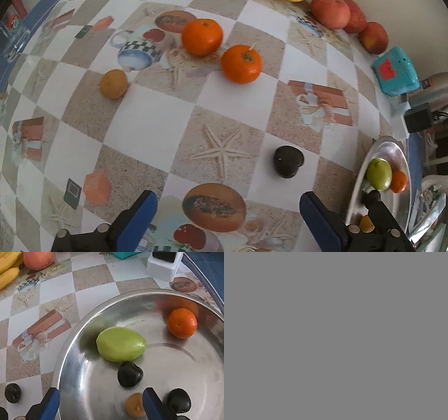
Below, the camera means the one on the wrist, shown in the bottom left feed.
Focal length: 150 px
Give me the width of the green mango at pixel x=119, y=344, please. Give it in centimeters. 3.8 cm.
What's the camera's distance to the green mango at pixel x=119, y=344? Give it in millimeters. 152 mm.
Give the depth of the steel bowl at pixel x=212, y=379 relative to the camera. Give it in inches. 5.8 in.
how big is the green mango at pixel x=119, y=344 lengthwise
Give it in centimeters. 5.4 cm.
